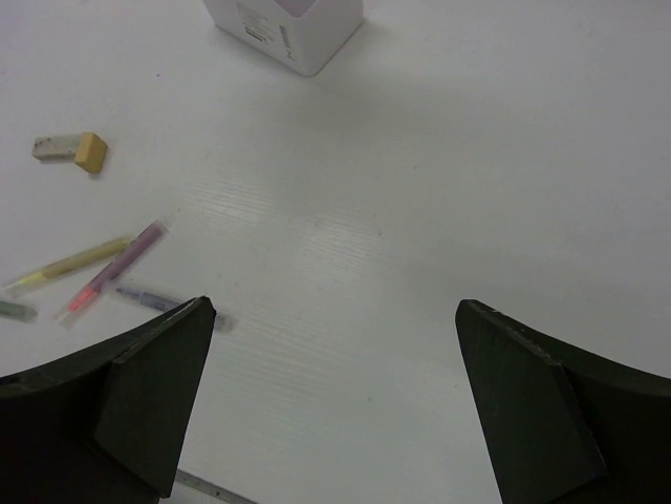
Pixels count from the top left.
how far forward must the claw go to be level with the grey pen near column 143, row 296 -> 117 millimeters
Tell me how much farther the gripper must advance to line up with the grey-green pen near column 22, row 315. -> 107 millimeters
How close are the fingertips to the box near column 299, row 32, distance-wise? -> 287 millimeters
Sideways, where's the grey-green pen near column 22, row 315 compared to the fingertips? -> left: 271 millimeters
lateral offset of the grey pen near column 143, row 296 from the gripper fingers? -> left: 162 millimeters
